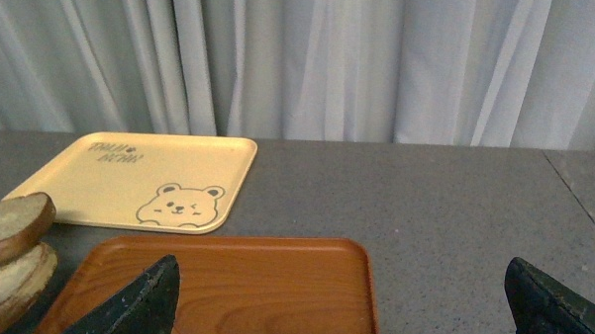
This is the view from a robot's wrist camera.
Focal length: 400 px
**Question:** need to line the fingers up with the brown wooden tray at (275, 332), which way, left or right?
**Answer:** Left.

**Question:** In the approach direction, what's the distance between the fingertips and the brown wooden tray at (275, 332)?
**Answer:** 0.165 m.

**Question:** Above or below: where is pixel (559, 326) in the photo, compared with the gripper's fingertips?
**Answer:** Below.

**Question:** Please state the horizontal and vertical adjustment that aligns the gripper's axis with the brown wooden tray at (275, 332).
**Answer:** 0.040 m left, 0.231 m down.

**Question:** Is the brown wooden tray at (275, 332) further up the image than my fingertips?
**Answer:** No.

